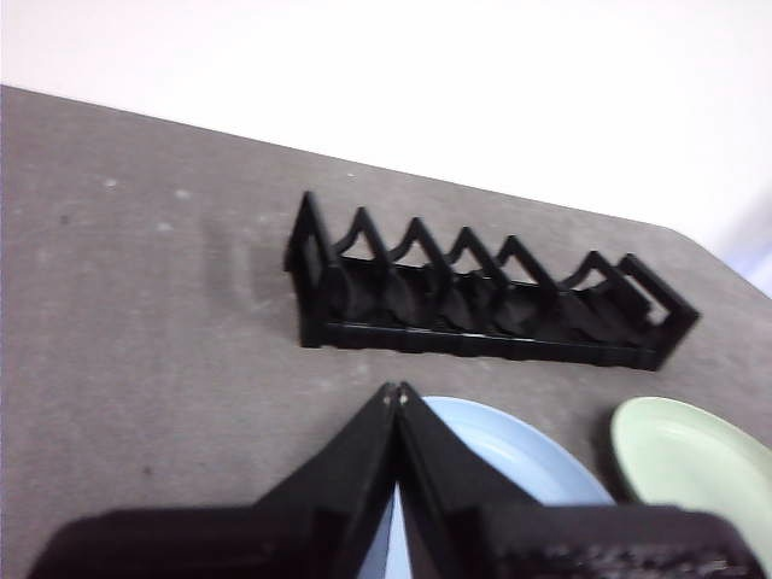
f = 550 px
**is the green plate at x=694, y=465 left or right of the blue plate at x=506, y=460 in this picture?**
right

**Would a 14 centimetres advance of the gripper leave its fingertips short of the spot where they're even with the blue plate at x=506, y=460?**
yep

